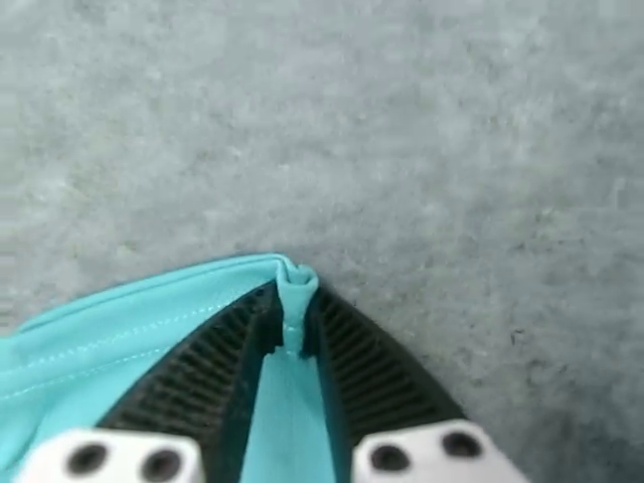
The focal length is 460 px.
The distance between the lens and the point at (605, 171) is 4.8 inches.
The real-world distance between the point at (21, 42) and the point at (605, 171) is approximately 6.3 inches.
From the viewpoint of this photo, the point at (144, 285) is 4.8 inches away.
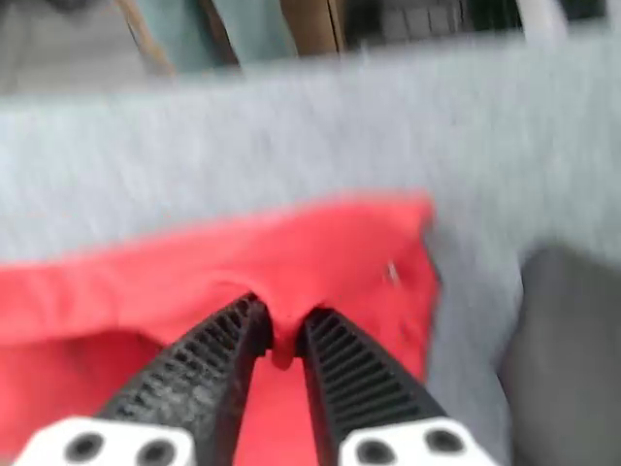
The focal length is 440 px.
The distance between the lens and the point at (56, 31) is 58.9 inches.
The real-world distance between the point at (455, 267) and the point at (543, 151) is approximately 3.7 inches.
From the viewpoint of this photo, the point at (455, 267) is 10.9 inches away.
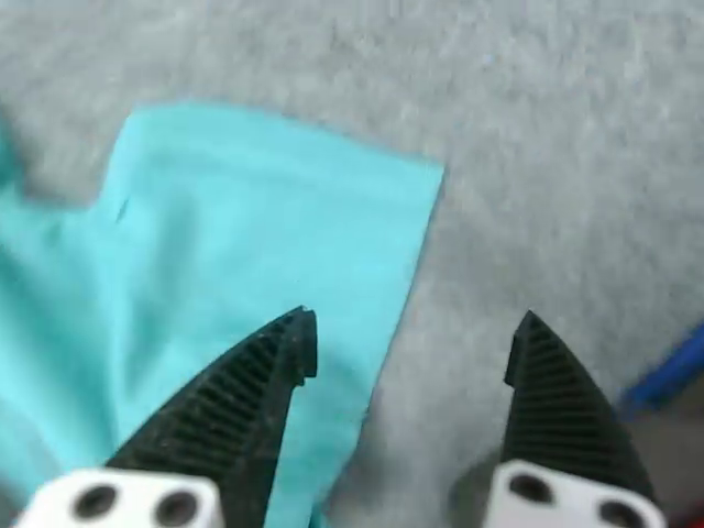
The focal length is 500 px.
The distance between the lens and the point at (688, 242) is 7.4 inches.
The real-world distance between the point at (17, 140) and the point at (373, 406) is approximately 6.2 inches.
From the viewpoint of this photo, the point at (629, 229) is 7.3 inches away.
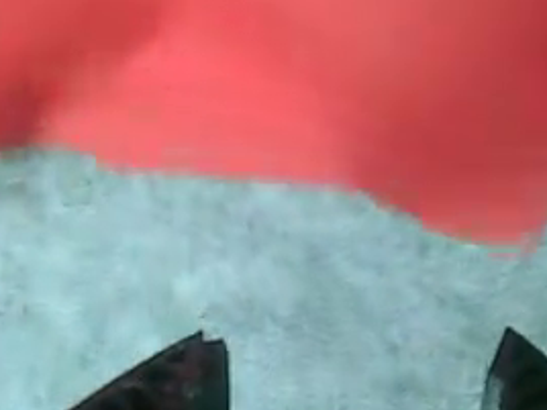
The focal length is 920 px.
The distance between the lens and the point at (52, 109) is 5.4 inches.
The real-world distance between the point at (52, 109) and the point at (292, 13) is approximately 1.6 inches.
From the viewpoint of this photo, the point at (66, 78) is 5.3 inches away.
